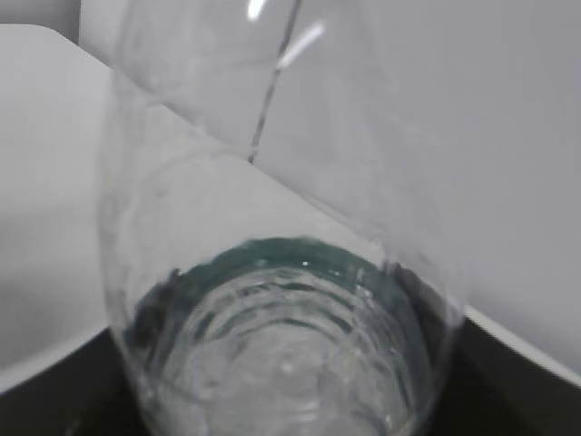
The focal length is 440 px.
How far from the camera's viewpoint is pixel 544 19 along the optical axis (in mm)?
322

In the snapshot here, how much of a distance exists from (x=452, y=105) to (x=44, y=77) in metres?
0.47

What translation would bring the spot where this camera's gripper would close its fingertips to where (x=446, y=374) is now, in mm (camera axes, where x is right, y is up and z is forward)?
(29, -6, -39)

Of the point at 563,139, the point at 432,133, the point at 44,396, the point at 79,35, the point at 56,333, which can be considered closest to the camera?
the point at 44,396

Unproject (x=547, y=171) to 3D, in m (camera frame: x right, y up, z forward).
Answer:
(0.188, 0.022, 0.330)

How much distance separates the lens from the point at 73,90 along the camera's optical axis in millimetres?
535

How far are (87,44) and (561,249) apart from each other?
0.75 meters

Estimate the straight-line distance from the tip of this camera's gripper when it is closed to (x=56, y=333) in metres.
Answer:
0.19

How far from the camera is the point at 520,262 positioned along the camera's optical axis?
35.7 centimetres

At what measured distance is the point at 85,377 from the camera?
0.237 feet

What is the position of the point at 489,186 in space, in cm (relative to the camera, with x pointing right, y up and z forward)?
(15.9, 1.2, 36.1)

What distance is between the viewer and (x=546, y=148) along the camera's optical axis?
0.33 meters

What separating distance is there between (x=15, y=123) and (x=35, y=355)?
0.28 metres

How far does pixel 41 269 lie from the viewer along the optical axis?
0.29 meters

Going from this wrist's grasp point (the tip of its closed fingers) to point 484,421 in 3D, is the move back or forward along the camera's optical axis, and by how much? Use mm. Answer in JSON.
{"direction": "back", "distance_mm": 55}

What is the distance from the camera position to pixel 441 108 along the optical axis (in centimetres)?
38.0

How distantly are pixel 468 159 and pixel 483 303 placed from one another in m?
0.12

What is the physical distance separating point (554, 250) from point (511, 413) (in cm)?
32.6

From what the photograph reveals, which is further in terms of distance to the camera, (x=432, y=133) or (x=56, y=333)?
(x=432, y=133)

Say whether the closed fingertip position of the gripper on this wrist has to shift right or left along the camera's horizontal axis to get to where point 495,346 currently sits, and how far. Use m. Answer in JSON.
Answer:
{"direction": "right", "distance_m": 0.038}

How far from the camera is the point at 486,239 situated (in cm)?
37.1

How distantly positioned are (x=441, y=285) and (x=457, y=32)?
0.696 ft

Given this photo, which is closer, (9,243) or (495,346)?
(495,346)

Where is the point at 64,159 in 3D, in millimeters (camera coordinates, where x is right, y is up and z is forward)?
(-207, 38, 406)

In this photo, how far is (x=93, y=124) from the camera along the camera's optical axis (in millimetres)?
477

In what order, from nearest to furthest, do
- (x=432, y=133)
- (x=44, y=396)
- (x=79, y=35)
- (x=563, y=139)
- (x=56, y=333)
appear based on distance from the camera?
(x=44, y=396), (x=56, y=333), (x=563, y=139), (x=432, y=133), (x=79, y=35)

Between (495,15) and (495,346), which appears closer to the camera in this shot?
(495,346)
